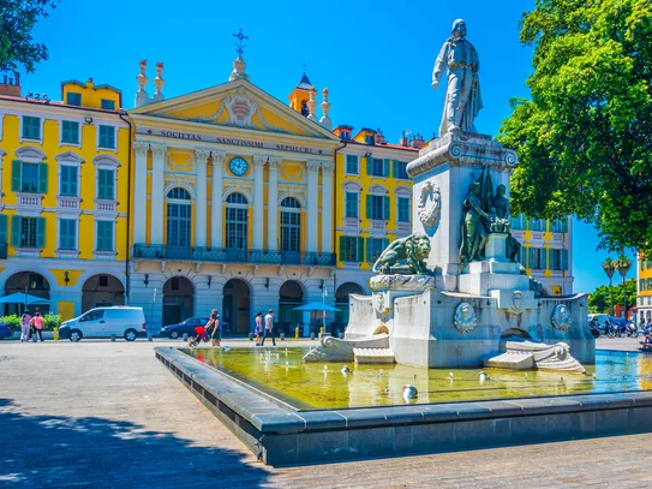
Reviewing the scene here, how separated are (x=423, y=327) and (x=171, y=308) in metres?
33.1

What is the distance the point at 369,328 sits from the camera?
12.5 m

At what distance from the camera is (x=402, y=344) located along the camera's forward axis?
11.1m

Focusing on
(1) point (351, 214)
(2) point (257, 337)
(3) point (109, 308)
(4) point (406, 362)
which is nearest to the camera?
(4) point (406, 362)

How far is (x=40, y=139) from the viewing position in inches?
1495

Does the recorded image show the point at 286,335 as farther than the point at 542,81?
Yes

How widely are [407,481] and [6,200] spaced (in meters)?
36.9

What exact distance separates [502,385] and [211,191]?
1364 inches

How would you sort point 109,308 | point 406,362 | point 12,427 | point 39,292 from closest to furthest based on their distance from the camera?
point 12,427
point 406,362
point 109,308
point 39,292

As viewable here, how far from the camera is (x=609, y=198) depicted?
61.4 ft

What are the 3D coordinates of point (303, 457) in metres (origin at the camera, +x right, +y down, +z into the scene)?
(-0.20, 1.85, 5.72)

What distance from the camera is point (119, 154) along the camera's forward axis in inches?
1560

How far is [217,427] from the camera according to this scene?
7290 millimetres

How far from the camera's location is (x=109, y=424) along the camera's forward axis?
7.35 m

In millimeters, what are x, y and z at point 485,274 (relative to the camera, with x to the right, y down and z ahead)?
(2685, 505, 11044)

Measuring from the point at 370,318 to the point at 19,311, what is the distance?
97.6 feet

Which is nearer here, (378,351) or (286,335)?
(378,351)

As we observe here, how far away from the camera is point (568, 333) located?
11543 millimetres

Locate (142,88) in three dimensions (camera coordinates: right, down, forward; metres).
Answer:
(-11.35, -9.64, 40.60)

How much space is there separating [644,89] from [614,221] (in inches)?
155

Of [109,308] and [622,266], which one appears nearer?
[109,308]

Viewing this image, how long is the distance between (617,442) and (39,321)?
27339mm

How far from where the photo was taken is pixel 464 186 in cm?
1191
